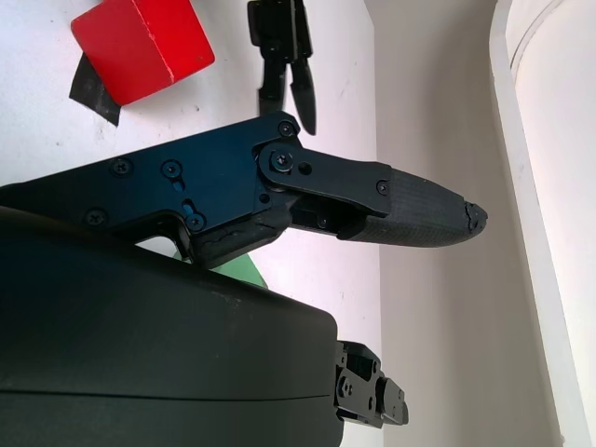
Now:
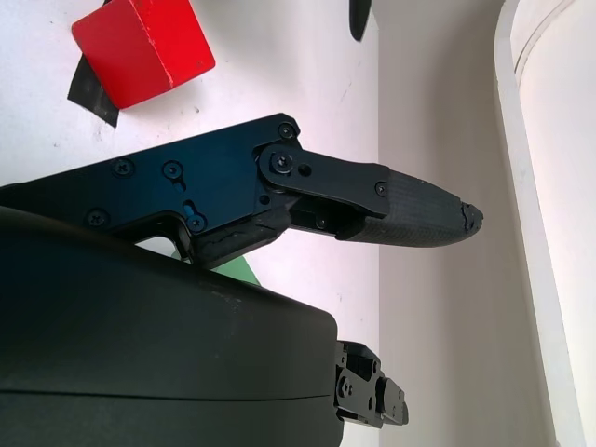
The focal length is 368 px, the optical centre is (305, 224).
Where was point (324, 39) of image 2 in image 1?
[321, 37]
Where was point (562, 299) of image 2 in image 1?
[563, 293]
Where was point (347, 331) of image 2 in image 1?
[348, 330]
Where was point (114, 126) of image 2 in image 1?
[115, 124]
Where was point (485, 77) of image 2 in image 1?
[481, 74]
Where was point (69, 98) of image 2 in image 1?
[70, 96]
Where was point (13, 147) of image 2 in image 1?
[16, 146]
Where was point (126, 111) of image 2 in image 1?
[127, 108]
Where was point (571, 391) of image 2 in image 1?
[573, 384]
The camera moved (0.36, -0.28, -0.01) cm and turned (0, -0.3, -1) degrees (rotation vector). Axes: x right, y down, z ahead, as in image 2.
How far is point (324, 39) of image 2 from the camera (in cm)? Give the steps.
Same point in image 1: (321, 37)
Lens distortion: small
Corrected for the turn = (321, 37) rotated by (0, 0.3, 1) degrees = (326, 37)
Parallax in x = 326 - 324 = 2 px, too small to triangulate
Depth: about 59.4 cm
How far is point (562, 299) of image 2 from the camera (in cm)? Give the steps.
Same point in image 1: (563, 293)
Lens distortion: small
Corrected for the turn = (563, 293) rotated by (0, 0.3, 1) degrees = (565, 298)
Parallax in x = 565 - 562 = 3 px, too small to triangulate
Depth: about 71.0 cm
